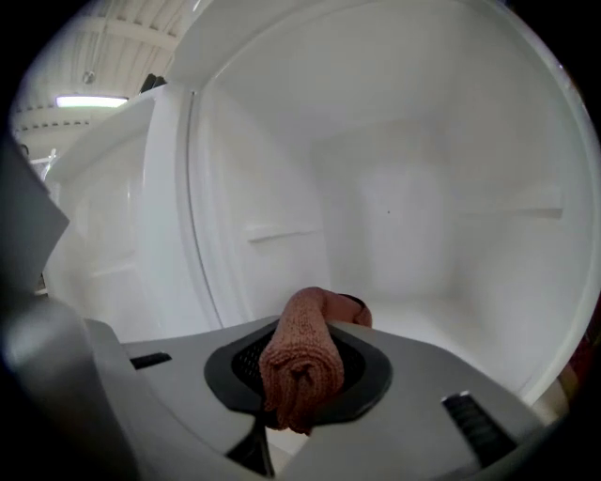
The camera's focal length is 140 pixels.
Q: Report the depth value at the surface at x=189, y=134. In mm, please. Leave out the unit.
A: 75
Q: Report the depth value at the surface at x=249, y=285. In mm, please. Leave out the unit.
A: 104
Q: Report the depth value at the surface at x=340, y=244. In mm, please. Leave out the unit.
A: 209
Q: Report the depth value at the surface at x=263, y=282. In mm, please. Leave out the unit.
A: 115
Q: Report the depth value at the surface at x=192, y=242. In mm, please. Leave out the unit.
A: 84
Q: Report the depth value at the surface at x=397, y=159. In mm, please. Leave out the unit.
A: 156
